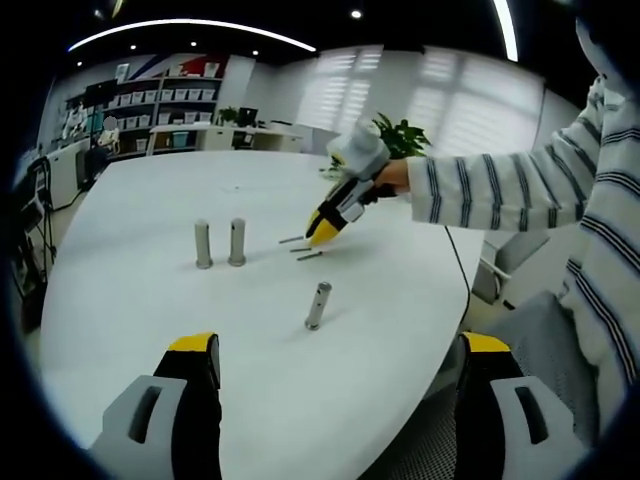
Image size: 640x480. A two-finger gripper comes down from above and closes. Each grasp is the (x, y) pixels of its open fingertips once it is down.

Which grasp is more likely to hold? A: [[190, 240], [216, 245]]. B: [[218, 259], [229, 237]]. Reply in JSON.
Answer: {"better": "A", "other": "misses"}

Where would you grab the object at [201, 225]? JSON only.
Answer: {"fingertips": [[188, 244], [217, 241]]}

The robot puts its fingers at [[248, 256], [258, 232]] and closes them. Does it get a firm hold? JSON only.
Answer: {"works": false, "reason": "slips"}

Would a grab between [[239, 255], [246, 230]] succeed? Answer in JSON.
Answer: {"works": true}

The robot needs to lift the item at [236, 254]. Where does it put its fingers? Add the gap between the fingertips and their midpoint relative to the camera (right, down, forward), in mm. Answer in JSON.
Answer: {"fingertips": [[223, 241], [251, 242]], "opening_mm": 40, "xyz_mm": [-131, -3, 266]}

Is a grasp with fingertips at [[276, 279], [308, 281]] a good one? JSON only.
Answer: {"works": false, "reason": "misses"}

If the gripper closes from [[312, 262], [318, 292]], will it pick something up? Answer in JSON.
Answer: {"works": false, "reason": "misses"}

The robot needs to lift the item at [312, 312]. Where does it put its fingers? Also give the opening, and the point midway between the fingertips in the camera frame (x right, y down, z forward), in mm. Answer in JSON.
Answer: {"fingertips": [[300, 305], [335, 306]], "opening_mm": 37, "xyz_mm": [-17, 65, 216]}

